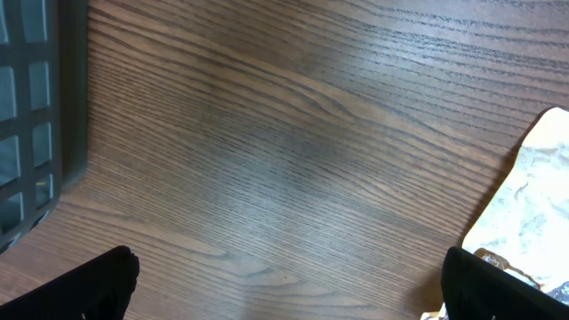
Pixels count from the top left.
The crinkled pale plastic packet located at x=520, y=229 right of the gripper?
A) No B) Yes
B
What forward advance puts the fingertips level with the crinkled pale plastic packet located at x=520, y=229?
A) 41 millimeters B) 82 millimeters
B
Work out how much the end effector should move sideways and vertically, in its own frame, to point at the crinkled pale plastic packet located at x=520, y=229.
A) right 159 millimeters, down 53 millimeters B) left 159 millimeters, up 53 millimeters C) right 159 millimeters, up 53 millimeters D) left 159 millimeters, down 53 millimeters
A
